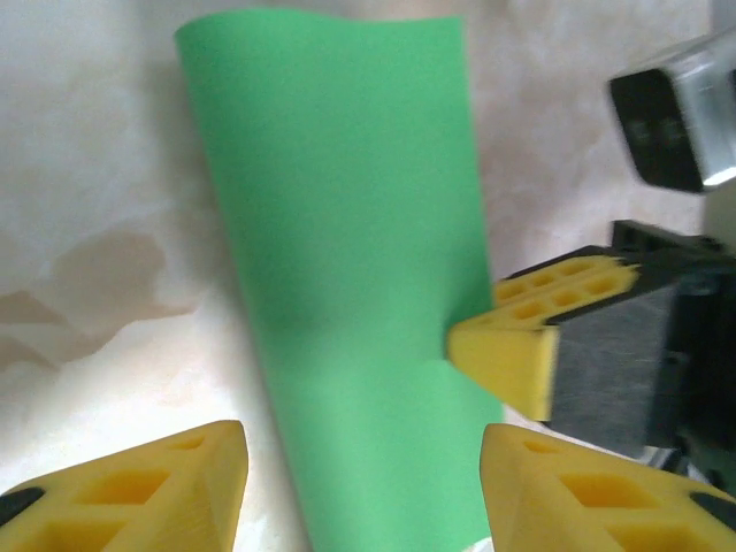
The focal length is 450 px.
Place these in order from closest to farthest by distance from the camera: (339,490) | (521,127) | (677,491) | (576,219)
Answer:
(677,491)
(339,490)
(521,127)
(576,219)

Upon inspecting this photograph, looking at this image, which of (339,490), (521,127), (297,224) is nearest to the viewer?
(297,224)

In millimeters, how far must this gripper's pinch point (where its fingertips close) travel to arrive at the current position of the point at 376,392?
52

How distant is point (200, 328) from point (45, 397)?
0.040 metres

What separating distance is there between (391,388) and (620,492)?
3.28 inches

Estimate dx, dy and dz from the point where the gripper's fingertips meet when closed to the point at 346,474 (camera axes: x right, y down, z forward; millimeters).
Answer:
(-5, 28, 52)

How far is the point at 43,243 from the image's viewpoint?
0.104m

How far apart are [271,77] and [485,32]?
5.55 inches

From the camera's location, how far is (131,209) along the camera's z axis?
0.116m

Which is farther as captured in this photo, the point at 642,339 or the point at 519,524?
the point at 642,339

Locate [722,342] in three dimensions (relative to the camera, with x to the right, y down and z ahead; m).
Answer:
(0.109, 0.019, 0.134)

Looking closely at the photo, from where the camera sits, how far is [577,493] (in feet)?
0.239

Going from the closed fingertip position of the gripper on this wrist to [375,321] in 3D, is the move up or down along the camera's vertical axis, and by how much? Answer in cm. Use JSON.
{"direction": "up", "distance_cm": 2.1}

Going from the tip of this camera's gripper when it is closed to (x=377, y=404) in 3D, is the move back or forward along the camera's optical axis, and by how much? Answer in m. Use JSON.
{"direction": "forward", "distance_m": 0.052}

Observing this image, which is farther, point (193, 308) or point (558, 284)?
point (558, 284)

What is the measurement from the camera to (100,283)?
11.3 centimetres

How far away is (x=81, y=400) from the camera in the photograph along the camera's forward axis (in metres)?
0.111

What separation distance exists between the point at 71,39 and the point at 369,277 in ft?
0.315

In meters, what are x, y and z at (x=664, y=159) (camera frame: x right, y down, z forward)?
(0.099, -0.039, 0.146)

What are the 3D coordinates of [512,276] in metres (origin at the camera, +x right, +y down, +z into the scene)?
(0.060, -0.001, 0.179)

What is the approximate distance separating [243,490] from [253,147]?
0.082 m

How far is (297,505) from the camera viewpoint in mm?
155

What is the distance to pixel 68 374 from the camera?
0.109 metres

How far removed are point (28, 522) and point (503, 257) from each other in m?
0.210

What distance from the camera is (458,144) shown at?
147 millimetres

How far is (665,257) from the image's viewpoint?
0.477ft

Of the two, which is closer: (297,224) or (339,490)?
(297,224)
